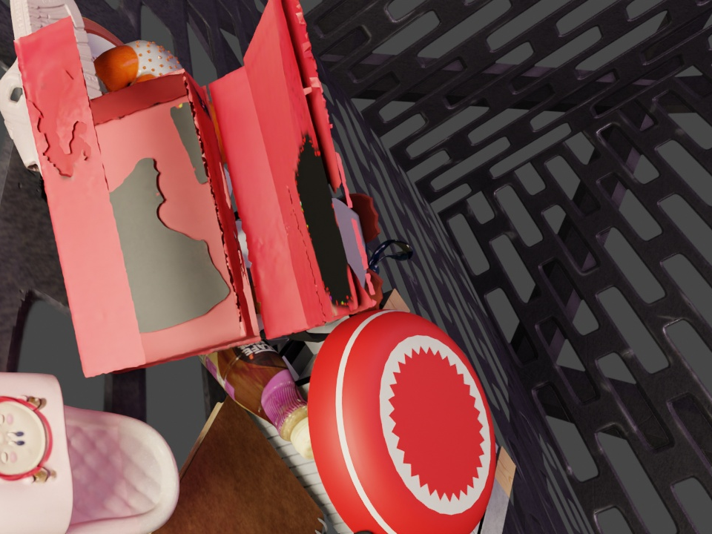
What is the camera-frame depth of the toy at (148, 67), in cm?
77.3
